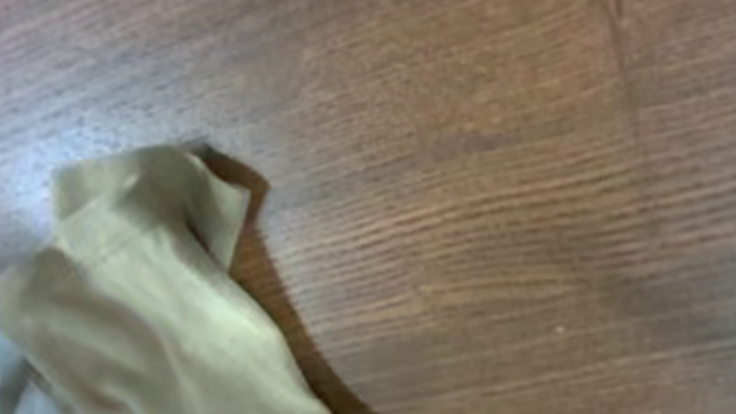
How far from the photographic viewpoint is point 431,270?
192 millimetres

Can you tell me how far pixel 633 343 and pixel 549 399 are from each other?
0.105 feet

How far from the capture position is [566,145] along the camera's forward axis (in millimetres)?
177

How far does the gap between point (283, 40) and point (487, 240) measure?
0.292 feet

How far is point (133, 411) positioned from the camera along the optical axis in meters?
0.204

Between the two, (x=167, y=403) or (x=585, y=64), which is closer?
(x=585, y=64)

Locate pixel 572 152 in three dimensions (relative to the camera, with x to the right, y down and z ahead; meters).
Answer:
(0.060, -0.016, 0.176)

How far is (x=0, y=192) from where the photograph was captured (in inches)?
9.17

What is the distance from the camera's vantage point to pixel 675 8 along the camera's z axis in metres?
0.165

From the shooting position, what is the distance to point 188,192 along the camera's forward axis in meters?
0.207

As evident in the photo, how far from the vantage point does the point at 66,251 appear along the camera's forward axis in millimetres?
212

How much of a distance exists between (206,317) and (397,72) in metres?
0.100

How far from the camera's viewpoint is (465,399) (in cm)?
19.4

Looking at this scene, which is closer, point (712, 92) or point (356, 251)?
point (712, 92)

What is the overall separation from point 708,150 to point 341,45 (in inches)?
4.42

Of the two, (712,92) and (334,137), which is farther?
(334,137)

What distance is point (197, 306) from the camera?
20.3 centimetres

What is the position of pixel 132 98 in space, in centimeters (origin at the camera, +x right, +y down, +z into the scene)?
(-7.9, -3.6, 21.4)

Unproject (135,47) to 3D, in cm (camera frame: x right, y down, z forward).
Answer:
(-7.6, -5.2, 21.1)

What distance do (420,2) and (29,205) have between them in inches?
6.21
